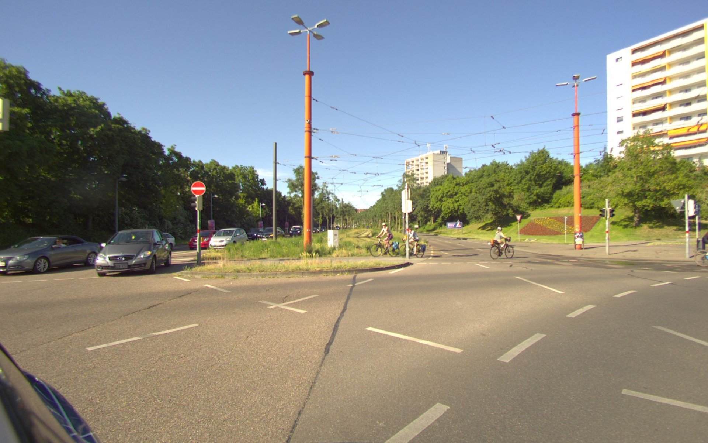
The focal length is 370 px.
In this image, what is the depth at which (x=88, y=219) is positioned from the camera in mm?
33321

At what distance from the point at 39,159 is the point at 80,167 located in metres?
6.03

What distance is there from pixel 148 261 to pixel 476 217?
2005 inches

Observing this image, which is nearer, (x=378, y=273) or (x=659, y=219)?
(x=378, y=273)

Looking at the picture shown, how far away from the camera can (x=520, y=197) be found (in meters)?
63.5

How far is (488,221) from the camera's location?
66484 mm

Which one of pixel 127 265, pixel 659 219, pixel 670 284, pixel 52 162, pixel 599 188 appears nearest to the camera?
pixel 670 284

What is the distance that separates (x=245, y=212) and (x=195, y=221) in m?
12.4

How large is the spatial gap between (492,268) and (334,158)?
395 inches

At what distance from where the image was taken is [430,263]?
16.9 meters

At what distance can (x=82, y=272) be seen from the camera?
14.1 metres

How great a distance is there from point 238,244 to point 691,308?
21460 millimetres

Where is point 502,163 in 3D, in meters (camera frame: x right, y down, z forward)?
(33.08, -11.85, 78.96)

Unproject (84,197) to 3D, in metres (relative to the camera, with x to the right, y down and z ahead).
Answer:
(-22.05, -1.86, 30.80)

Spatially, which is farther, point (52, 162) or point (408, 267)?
point (52, 162)

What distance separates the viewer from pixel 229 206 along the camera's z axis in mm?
55141

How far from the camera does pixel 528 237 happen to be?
157 feet

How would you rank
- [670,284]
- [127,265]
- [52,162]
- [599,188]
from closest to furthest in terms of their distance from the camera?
[670,284]
[127,265]
[52,162]
[599,188]

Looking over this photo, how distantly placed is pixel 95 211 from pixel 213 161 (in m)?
25.6

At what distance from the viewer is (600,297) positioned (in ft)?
26.6

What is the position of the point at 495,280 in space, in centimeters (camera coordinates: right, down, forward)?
(434, 171, 1084)

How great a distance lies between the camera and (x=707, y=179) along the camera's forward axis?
165 feet

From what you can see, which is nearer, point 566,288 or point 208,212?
point 566,288
